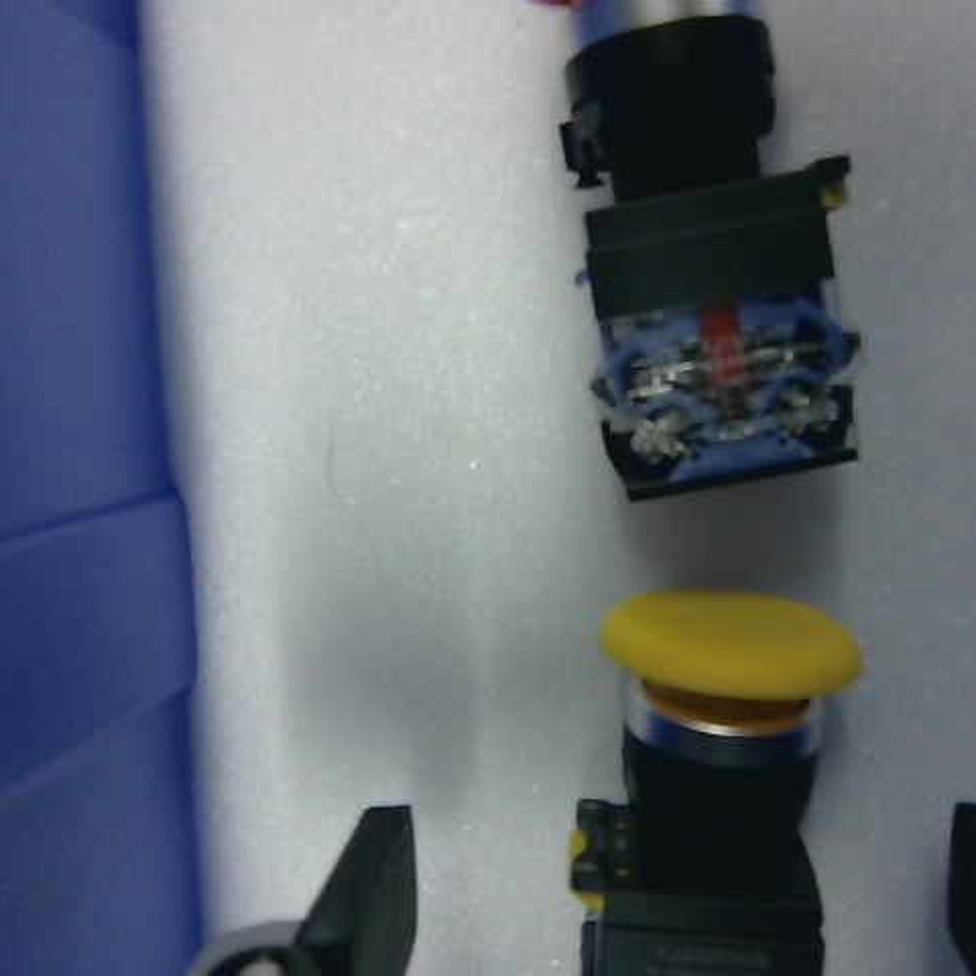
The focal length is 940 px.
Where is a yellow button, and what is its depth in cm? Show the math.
Pixel: (706, 641)
Endpoints: (603, 633), (858, 656)
Size in the image = sqrt((858 - 603)^2 + (656 - 633)^2) = 256 px
True size ≈ 3.8 cm
Distance from the camera = focal length * true size / size in the image = 940 * 3.8 / 256 = 14.0 cm
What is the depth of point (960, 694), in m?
0.16
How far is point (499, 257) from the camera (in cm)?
15.4
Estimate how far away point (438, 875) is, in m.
0.17
